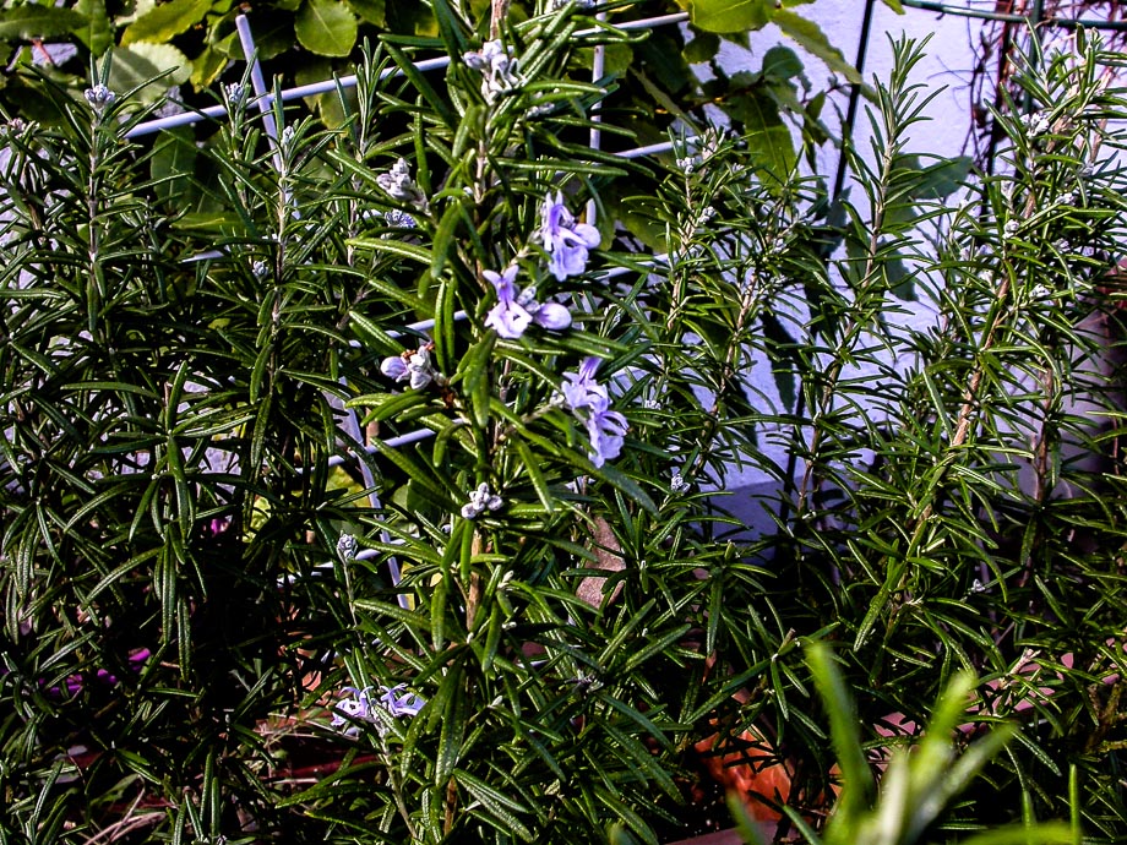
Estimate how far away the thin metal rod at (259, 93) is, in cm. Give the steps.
Endpoints: (238, 14), (282, 171)
Physical span ~ 6.1 cm
Span in the image = sqrt((282 - 238)**2 + (171 - 14)**2) = 163 px
Focal length ~ 1150 px
Distance = focal length * physical span / span in the image = 1150 * 6.1 / 163 = 43.0 cm
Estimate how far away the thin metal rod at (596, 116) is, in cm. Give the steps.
Endpoints: (601, 12), (589, 225)
Physical span ~ 8.9 cm
Span in the image = sqrt((601 - 589)**2 + (225 - 12)**2) = 213 px
Distance = focal length * physical span / span in the image = 1150 * 8.9 / 213 = 48.1 cm
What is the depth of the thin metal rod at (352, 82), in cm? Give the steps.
Endpoints: (128, 132), (680, 15)
Physical span ~ 21.0 cm
Span in the image = sqrt((680 - 128)**2 + (132 - 15)**2) = 564 px
Distance = focal length * physical span / span in the image = 1150 * 21.0 / 564 = 42.8 cm
